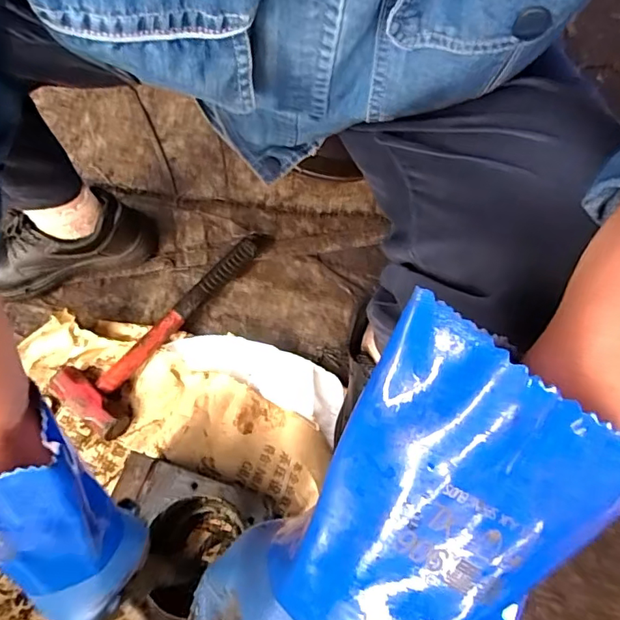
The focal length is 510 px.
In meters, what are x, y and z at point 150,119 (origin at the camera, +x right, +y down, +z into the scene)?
(-0.252, -0.301, 0.805)

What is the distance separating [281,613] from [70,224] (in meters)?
0.575

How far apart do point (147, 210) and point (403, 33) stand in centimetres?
58.8

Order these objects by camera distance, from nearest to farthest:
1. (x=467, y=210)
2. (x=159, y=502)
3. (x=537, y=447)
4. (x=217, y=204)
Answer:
(x=537, y=447) < (x=467, y=210) < (x=159, y=502) < (x=217, y=204)

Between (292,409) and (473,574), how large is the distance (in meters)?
0.509

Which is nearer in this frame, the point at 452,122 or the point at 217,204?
the point at 452,122

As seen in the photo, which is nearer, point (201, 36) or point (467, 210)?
point (201, 36)

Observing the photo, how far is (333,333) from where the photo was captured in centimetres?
70.4

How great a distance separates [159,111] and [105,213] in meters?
0.255

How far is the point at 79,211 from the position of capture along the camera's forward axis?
625 millimetres

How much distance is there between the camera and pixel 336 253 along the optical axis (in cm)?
74.2

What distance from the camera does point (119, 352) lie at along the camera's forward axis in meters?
0.675

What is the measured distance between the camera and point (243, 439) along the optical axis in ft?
2.124

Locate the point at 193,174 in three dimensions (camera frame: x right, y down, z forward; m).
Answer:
(-0.178, -0.207, 0.776)

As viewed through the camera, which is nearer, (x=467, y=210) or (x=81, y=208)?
(x=467, y=210)

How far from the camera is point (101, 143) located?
2.579ft

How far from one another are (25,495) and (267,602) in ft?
0.563

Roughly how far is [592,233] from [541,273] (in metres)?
0.026

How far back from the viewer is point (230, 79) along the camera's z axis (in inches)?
9.55

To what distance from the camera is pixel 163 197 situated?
0.769 metres

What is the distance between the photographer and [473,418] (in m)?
0.142

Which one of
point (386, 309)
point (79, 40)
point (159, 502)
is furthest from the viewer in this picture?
point (159, 502)

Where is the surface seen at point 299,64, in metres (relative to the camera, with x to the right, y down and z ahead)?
(-0.006, -0.127, 0.264)
